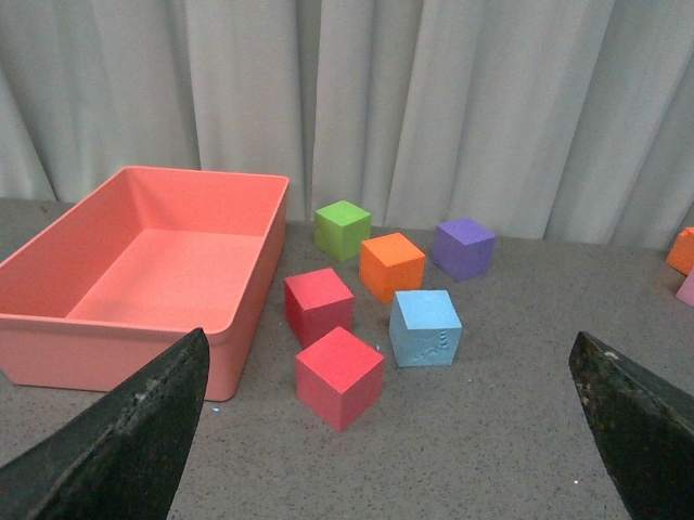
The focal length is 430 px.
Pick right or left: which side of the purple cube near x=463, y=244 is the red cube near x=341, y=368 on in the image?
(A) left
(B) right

A

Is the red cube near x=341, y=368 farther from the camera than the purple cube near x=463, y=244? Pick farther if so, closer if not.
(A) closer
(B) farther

A

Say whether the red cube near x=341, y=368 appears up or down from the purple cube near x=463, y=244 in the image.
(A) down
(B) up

A

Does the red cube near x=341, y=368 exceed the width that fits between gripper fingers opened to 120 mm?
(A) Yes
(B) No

B

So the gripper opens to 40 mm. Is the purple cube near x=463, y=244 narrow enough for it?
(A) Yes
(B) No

B

